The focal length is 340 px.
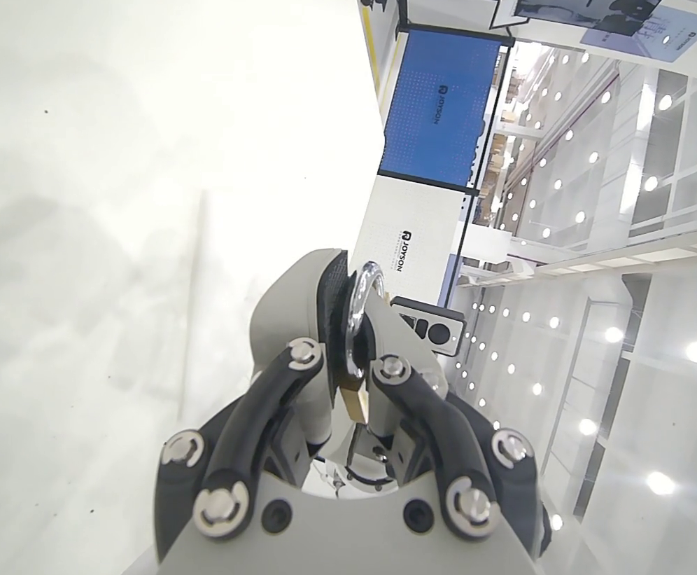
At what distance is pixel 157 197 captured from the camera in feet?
0.627

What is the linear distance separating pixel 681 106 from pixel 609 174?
3.735 ft

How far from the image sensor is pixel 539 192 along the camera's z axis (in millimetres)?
6199

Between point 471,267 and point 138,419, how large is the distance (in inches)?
273.42

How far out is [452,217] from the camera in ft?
10.197

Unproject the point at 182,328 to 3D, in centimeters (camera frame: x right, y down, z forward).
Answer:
(-12.4, 3.0, 25.2)

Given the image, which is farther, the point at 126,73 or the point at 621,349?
the point at 621,349

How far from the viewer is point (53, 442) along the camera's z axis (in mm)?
171

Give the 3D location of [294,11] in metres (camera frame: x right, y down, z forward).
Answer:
(-0.043, -0.222, 0.260)

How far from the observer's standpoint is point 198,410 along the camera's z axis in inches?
12.10

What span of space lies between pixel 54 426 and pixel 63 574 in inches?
4.72

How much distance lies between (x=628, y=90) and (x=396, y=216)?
437.3 cm

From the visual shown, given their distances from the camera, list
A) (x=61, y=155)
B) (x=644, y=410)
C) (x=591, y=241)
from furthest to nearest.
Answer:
1. (x=591, y=241)
2. (x=644, y=410)
3. (x=61, y=155)

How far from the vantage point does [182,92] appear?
7.21 inches

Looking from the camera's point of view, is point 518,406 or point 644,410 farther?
point 518,406

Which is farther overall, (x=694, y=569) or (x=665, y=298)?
(x=665, y=298)

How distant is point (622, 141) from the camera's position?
446.2 centimetres

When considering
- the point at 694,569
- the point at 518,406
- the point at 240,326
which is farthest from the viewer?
the point at 518,406

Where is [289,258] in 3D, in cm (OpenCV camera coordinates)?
(-7.1, -3.5, 40.9)

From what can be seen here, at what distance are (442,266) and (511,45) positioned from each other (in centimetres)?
212.4

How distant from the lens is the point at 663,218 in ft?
12.457

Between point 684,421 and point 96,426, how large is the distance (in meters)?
4.844

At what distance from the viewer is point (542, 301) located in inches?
224.08
